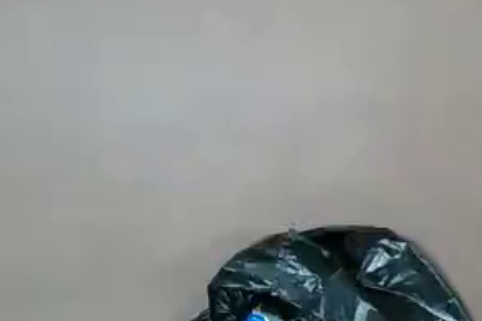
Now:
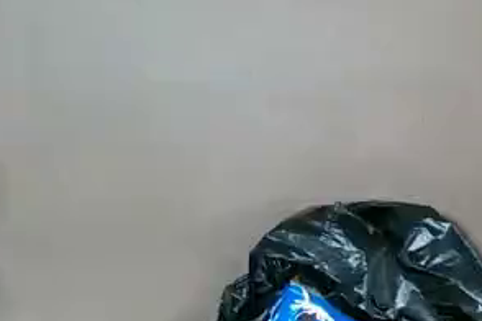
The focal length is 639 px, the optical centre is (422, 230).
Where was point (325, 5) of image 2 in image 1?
[270, 41]
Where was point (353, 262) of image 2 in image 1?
[309, 287]
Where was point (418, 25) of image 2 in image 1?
[362, 53]
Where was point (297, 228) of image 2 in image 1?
[253, 257]
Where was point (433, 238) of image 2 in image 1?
[390, 258]
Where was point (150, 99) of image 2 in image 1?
[105, 142]
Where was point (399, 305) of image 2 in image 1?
out of view
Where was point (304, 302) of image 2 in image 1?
out of view
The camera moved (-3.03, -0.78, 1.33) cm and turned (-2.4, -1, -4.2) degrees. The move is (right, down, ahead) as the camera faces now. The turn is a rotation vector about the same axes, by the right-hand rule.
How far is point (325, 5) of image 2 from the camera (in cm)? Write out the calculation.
In image 1: (270, 41)
Lens distortion: small
With the camera's turn undone = (270, 41) rotated by (2.4, 1, 4.2) degrees = (295, 2)
Parallax in x = 295 - 325 = -30 px
Pixels from centre = 295 - 422 = -127 px
Depth = (focal length × move right - pixels from centre × move ahead) / parallax = (639 × (-3.03) - (-127) × 1.33) / (-30) = (-1936.17 - (-168.91)) / (-30) = -1767.26 / (-30) = 58.9 cm
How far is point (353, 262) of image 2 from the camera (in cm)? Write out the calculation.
In image 1: (309, 287)
Lens distortion: small
With the camera's turn undone = (309, 287) rotated by (2.4, 1, 4.2) degrees = (318, 252)
Parallax in x = 318 - 353 = -35 px
Pixels from centre = 318 - 422 = -104 px
Depth = (focal length × move right - pixels from centre × move ahead) / parallax = (639 × (-3.03) - (-104) × 1.33) / (-35) = (-1936.17 - (-138.32)) / (-35) = -1797.85 / (-35) = 51.4 cm
